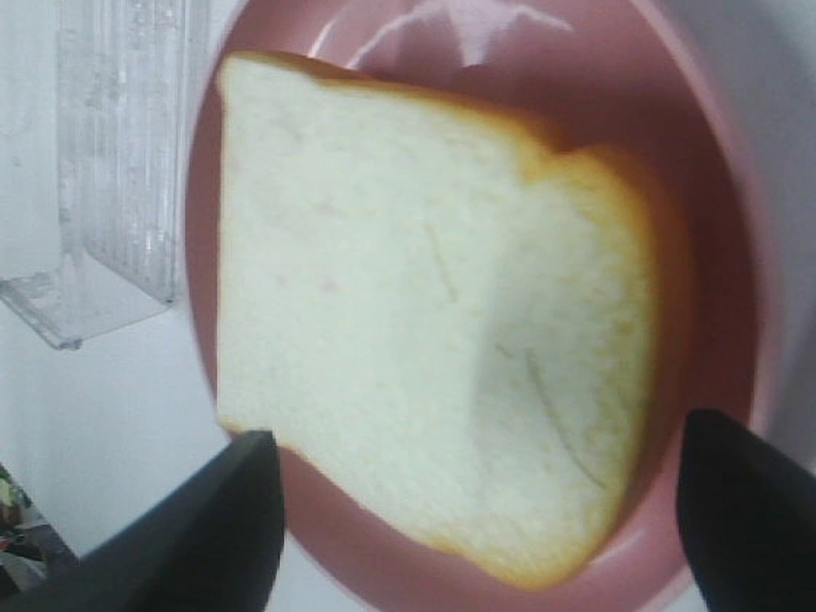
[request] Left or right: which way must the jaws travel to line up with the pink plate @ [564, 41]?
[reply] Right.
[request] If the hand keeps moving straight where it points, how far until the fingertips are level with the pink plate?
[reply] 8.8 cm.
